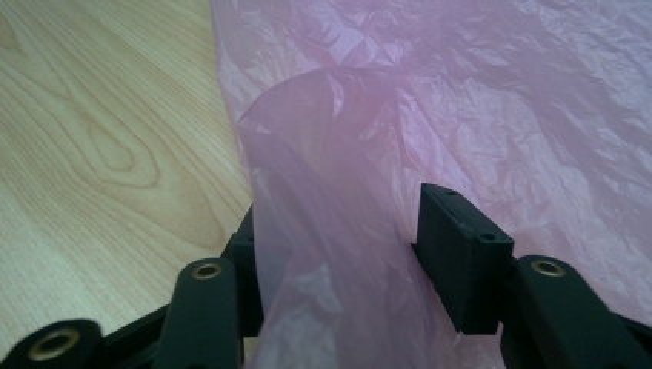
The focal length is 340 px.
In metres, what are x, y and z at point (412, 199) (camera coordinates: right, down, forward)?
(0.026, 0.004, 0.100)

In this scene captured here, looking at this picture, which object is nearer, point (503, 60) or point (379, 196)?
point (379, 196)

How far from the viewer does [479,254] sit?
2.59 inches

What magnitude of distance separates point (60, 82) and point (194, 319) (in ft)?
0.516

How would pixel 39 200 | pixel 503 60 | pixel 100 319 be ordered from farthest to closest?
pixel 503 60 > pixel 39 200 > pixel 100 319

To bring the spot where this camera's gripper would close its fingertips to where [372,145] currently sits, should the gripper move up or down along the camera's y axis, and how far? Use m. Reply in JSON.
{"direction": "up", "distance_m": 0.020}

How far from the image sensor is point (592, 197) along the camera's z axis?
9.8 centimetres

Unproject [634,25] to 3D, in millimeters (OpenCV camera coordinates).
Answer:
(158, -81, 170)

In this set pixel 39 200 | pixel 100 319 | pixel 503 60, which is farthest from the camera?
pixel 503 60

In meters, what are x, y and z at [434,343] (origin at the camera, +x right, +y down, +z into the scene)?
(0.026, 0.037, 0.078)

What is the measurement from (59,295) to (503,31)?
21.5 cm

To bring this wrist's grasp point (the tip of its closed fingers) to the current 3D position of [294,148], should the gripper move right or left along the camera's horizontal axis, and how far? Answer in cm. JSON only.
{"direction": "left", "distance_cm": 1.9}

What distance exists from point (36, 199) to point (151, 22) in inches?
4.27

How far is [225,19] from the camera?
0.172 metres

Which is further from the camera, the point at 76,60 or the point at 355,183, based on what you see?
the point at 76,60

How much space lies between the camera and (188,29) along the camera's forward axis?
0.173 meters

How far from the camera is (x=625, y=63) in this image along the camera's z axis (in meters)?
0.151

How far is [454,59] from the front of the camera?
153 mm

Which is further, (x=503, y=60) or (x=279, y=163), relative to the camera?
(x=503, y=60)

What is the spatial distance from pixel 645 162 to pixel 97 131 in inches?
7.89

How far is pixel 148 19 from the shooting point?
0.178 m

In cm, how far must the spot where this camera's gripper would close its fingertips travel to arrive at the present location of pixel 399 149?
2.4

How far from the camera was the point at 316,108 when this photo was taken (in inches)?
5.01

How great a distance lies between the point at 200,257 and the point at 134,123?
0.070 metres

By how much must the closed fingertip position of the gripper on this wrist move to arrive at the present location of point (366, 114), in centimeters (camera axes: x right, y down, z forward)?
(0.7, -3.3, 1.3)

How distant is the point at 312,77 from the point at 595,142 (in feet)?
0.351

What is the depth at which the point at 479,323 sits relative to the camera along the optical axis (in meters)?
0.071
